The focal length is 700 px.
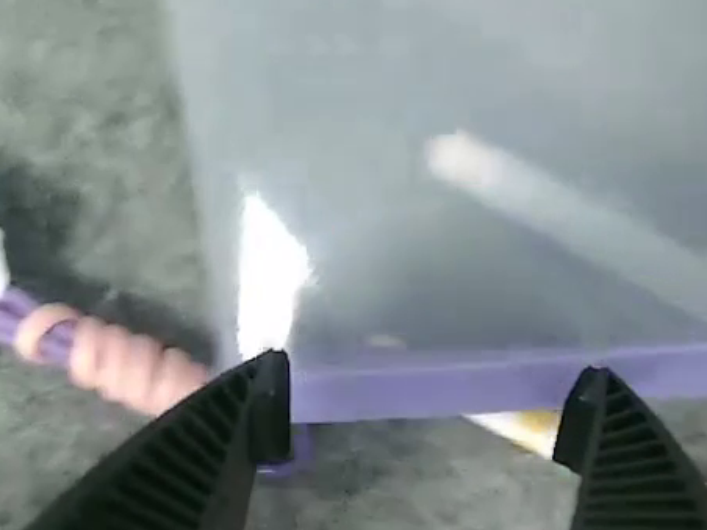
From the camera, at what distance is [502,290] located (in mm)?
163

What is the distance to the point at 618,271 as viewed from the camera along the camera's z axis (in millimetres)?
161

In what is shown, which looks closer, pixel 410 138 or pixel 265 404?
pixel 265 404

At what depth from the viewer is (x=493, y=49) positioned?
16.0cm

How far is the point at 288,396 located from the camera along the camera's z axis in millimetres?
122

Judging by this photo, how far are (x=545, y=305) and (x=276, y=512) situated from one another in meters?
0.08

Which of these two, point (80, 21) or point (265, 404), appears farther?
point (80, 21)

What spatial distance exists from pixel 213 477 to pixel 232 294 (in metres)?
0.07

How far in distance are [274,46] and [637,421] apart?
0.11 metres

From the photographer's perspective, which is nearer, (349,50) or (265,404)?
(265,404)

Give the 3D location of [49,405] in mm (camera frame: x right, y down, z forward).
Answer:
(-75, 35, 175)

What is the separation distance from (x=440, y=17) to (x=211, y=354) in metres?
0.10

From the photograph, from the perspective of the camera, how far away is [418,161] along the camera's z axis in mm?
163

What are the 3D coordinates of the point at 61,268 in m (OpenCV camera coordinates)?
(-0.071, 0.001, 0.172)

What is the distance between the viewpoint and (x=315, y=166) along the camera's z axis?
16.5 cm

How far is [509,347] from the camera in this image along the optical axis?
16.4 cm

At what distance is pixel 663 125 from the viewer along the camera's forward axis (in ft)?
0.52

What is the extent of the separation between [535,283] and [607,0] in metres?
0.07

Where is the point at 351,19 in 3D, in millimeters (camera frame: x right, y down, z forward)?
(-1, -57, 162)

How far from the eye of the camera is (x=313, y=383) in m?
0.15

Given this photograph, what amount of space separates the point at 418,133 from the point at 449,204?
1.8cm
